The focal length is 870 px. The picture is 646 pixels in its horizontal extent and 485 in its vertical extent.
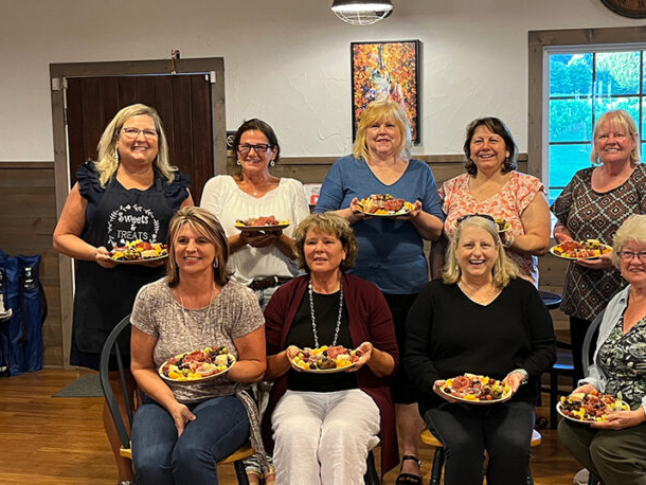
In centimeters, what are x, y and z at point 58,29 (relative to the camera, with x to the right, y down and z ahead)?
(-166, -134, 559)

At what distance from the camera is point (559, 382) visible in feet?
16.2

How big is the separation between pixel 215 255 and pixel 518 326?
1.02 m

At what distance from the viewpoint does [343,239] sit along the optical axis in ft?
9.70

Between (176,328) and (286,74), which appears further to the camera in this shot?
(286,74)

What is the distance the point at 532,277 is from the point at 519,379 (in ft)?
2.25

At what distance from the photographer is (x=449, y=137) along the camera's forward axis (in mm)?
5032

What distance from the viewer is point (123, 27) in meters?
5.48

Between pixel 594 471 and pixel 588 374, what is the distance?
0.32 metres

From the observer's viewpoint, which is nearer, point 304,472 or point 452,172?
point 304,472

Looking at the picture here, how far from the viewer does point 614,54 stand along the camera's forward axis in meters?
4.84

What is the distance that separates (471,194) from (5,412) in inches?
114

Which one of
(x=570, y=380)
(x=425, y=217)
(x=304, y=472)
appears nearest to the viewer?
(x=304, y=472)

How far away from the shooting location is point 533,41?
4849mm

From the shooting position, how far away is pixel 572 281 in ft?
11.1

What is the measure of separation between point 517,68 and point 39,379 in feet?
11.2

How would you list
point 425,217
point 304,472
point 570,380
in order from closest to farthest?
1. point 304,472
2. point 425,217
3. point 570,380

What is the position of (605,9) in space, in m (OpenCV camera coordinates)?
(1.56, -1.29, 4.74)

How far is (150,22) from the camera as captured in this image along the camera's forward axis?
5435mm

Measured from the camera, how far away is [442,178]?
5047mm

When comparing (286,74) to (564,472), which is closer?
(564,472)

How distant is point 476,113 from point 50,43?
272 centimetres

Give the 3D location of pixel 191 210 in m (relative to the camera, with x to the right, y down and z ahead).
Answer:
(-0.42, -0.10, 2.81)
